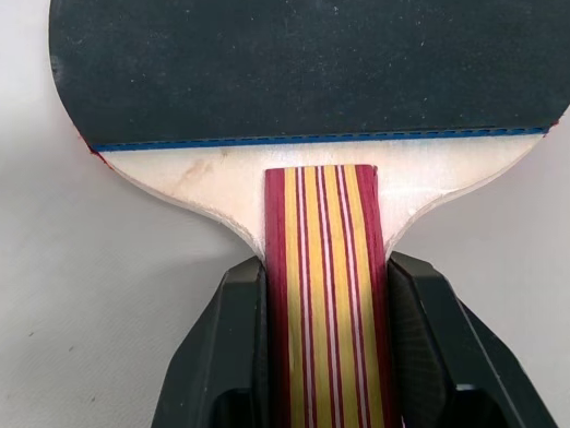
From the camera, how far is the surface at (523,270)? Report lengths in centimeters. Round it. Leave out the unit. 11
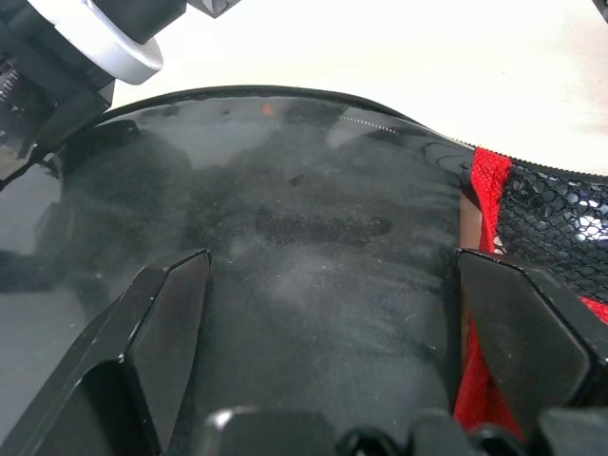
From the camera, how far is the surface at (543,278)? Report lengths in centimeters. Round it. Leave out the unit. 7
